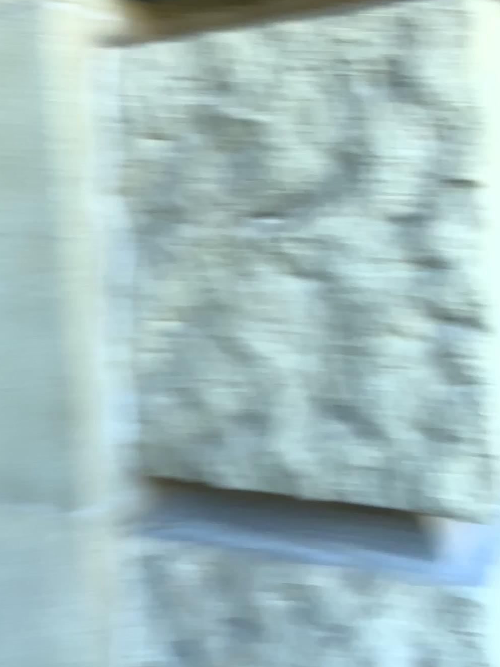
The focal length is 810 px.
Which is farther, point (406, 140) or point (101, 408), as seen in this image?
point (101, 408)

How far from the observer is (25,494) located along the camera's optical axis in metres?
0.86

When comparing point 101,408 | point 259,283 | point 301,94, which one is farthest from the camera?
point 101,408

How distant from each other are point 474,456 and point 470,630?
157mm

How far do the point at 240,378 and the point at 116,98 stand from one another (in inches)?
12.0

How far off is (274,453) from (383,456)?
106 mm

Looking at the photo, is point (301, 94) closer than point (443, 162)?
No

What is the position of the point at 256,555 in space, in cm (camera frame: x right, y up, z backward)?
(1, -22, -82)

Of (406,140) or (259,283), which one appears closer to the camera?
(406,140)

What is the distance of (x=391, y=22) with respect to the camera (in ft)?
2.23

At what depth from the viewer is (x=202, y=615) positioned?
0.85 meters

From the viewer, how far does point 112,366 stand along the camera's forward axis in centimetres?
85

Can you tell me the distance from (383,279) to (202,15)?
0.36m

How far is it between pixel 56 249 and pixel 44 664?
44cm

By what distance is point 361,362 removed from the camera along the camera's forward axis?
2.41ft

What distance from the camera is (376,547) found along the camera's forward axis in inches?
31.6

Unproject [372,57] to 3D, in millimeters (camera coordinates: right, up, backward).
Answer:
(106, 237, -689)

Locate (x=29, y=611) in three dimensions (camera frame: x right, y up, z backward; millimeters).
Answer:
(-236, -296, -882)

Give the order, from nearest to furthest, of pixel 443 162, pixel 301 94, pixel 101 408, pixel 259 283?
1. pixel 443 162
2. pixel 301 94
3. pixel 259 283
4. pixel 101 408

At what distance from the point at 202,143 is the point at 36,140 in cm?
17

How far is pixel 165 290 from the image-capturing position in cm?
81

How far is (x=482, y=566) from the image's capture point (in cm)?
77

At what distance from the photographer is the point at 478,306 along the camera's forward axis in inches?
27.1
